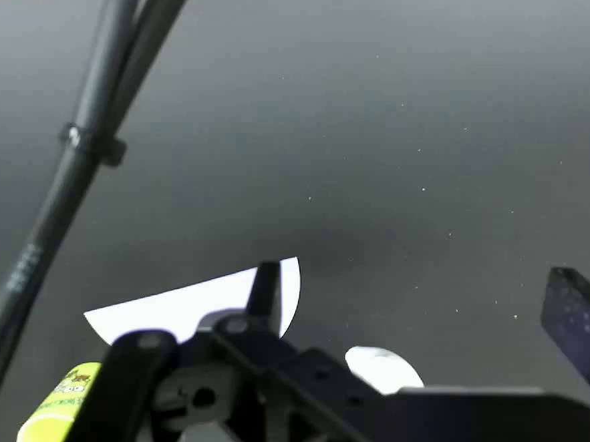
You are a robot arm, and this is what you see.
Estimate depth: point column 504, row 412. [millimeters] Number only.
89
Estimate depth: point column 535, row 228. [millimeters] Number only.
521
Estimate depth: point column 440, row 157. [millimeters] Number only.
505
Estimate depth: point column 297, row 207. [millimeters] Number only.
530
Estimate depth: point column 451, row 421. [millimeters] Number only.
85
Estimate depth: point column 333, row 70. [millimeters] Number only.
486
